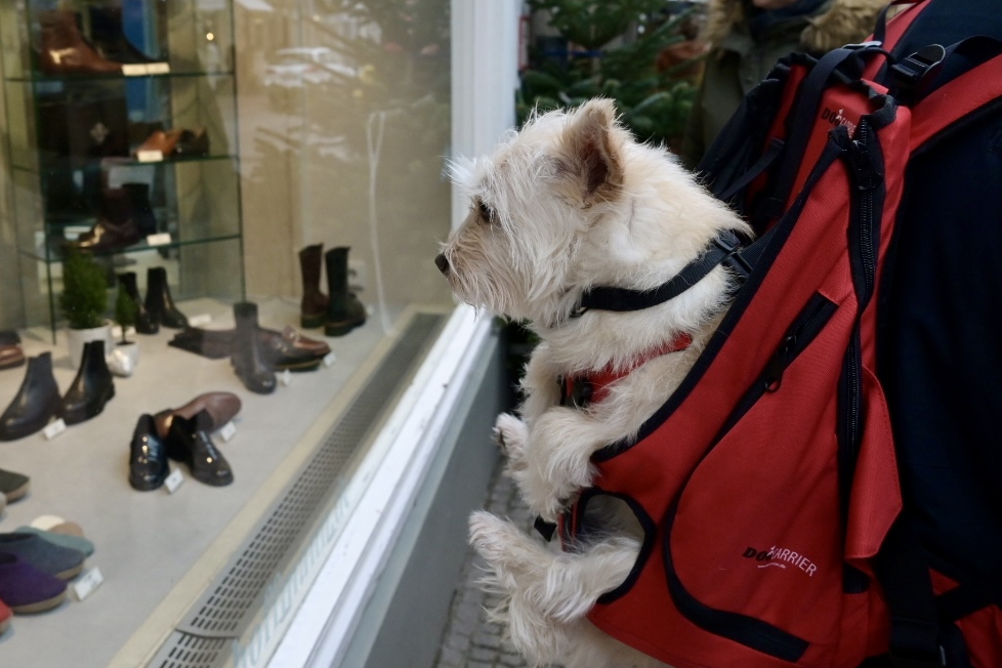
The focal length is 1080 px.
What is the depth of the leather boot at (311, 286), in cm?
499.2
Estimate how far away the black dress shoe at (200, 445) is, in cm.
346.7
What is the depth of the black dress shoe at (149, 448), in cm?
338.5
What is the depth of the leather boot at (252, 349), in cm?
434.4
